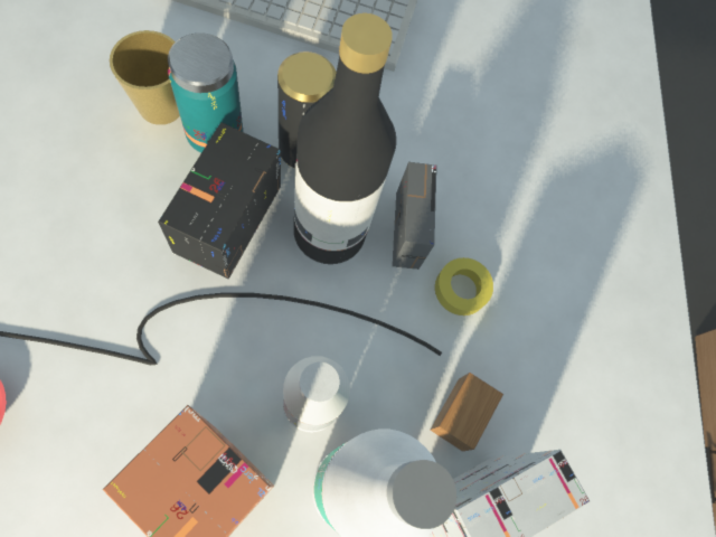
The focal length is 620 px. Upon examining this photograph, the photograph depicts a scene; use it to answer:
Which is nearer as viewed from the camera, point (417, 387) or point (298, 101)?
point (298, 101)

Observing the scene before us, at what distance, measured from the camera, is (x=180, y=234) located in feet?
1.793

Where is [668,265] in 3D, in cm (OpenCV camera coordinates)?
(34.1, -0.3, 67.8)

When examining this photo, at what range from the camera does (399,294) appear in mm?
631

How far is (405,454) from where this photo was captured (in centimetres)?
36.1

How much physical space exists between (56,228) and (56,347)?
0.120 m

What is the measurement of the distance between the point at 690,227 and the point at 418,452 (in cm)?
159.9

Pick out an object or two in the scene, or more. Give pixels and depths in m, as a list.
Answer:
- jar (204, 86): 0.542 m
- box (223, 200): 0.555 m

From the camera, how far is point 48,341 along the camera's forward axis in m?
0.571

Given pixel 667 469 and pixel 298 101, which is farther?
pixel 667 469

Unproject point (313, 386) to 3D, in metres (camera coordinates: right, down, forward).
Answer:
(-0.033, 0.088, 0.462)

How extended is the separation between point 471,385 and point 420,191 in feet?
0.618

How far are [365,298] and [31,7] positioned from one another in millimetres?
498

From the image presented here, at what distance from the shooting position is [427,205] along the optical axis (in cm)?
58.8

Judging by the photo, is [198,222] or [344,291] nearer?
[198,222]

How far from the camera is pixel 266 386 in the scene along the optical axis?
58.5 cm

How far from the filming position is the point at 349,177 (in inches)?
17.93

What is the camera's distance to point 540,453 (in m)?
0.466
